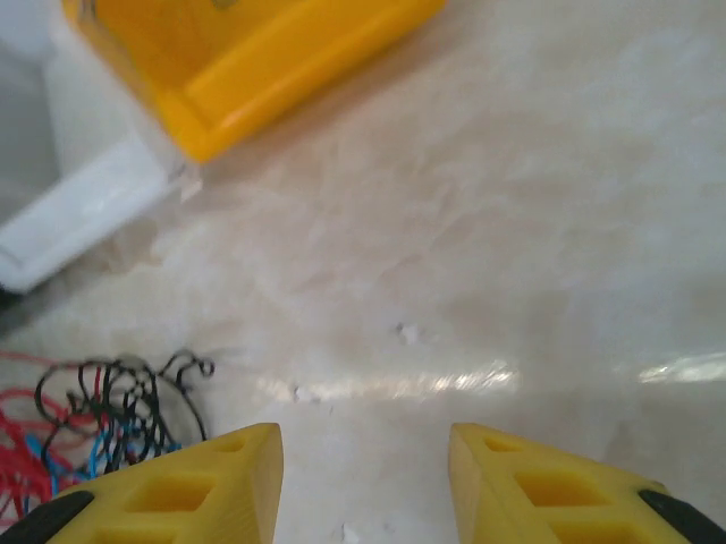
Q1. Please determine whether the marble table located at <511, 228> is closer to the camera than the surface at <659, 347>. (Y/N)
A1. N

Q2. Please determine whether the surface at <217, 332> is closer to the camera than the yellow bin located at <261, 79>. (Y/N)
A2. N

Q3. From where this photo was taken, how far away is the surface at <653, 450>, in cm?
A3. 13.4

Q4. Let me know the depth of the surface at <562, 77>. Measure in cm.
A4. 16.5

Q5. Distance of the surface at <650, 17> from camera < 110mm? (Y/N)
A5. N

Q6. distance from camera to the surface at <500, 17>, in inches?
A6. 7.0

